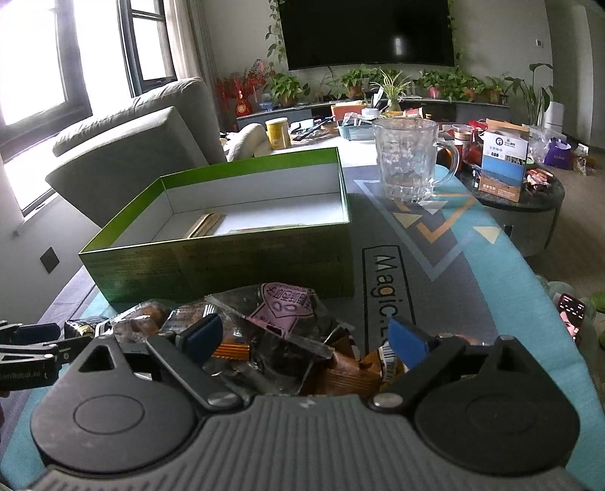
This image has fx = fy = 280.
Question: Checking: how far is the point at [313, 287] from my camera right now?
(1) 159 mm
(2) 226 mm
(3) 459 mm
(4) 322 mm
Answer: (2)

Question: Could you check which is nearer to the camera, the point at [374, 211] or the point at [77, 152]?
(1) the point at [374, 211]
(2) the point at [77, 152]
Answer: (1)

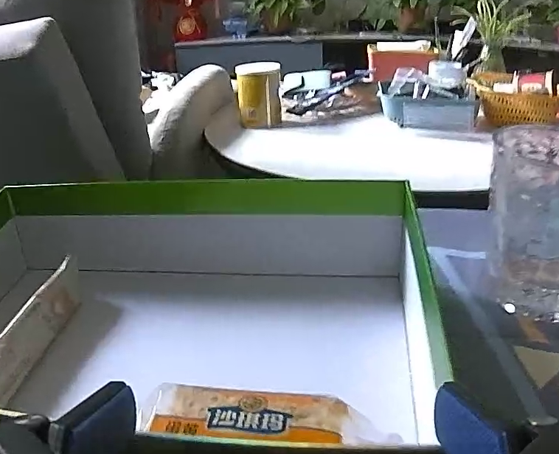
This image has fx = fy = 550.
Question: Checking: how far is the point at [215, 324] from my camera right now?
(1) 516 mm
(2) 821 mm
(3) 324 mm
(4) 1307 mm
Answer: (3)

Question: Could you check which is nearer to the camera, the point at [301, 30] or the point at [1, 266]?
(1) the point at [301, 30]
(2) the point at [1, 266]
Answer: (2)

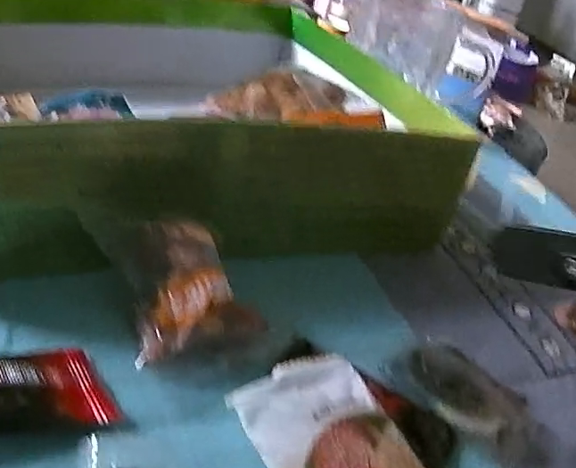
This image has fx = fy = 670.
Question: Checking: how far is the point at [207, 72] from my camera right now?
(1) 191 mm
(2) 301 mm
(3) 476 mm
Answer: (3)

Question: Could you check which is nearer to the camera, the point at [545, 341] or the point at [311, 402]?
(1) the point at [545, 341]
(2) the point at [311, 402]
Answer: (2)

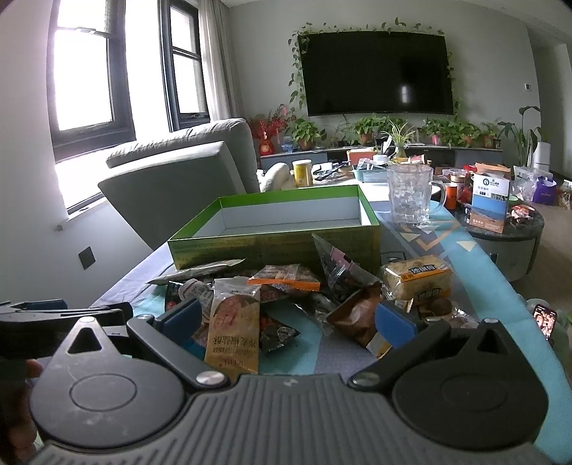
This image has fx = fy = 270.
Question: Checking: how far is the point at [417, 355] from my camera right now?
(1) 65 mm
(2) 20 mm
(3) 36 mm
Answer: (1)

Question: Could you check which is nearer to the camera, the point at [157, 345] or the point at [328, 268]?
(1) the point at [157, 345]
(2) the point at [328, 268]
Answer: (1)

